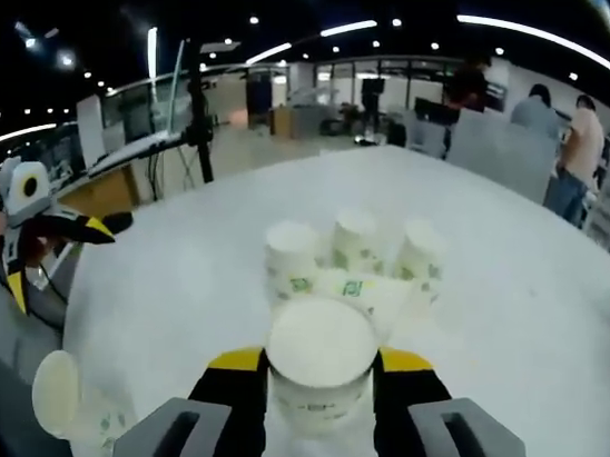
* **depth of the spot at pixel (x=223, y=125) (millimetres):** 5078
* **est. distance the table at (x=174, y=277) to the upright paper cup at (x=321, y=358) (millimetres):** 281
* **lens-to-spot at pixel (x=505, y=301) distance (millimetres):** 224
